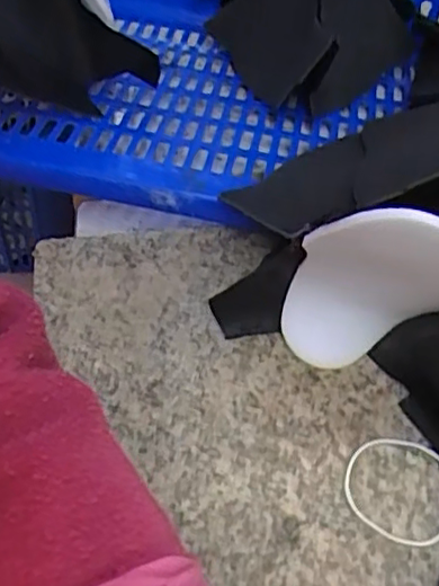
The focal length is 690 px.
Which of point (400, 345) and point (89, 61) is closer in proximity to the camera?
point (400, 345)

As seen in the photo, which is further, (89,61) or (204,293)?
(89,61)

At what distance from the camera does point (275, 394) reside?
1.236 ft

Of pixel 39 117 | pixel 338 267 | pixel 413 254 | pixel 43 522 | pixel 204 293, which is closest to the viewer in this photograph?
pixel 43 522

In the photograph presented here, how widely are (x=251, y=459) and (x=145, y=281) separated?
0.409 feet

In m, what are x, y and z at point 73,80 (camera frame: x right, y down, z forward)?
(-0.104, -0.152, 0.476)

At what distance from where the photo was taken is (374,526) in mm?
340

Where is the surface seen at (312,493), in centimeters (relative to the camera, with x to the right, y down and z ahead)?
(4.5, 9.7, 34.9)

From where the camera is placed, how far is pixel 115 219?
48.4 cm

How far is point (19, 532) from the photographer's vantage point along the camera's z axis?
0.777ft

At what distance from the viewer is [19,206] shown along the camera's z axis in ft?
3.532

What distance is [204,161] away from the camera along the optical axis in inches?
18.47

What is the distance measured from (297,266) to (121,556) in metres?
0.183

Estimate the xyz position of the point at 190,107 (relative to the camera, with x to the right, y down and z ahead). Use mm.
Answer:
(-22, -140, 511)

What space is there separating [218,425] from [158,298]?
3.42 inches

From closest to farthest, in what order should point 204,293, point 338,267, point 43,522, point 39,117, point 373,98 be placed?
point 43,522
point 338,267
point 204,293
point 39,117
point 373,98

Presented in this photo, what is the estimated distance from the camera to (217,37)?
562 mm

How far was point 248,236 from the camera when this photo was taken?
435 millimetres

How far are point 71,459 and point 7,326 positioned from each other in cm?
6.1

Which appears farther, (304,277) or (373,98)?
(373,98)

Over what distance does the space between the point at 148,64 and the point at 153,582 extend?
0.360 meters

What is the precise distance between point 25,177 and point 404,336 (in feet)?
0.844

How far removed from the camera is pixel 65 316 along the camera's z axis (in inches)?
15.84
